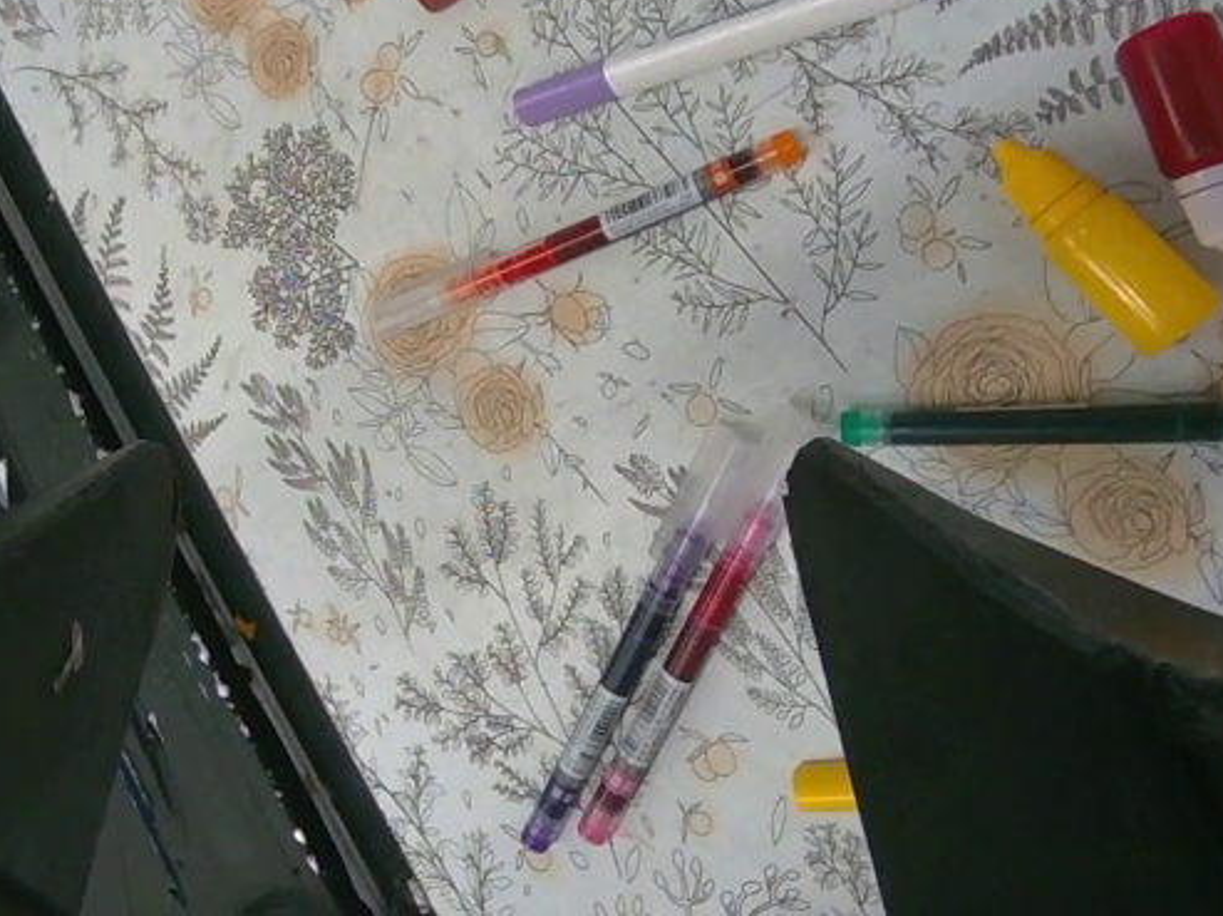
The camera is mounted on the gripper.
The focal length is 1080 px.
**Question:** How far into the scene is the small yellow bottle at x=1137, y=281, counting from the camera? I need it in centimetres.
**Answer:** 24.3 cm

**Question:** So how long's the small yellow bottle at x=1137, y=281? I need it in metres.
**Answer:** 0.060 m

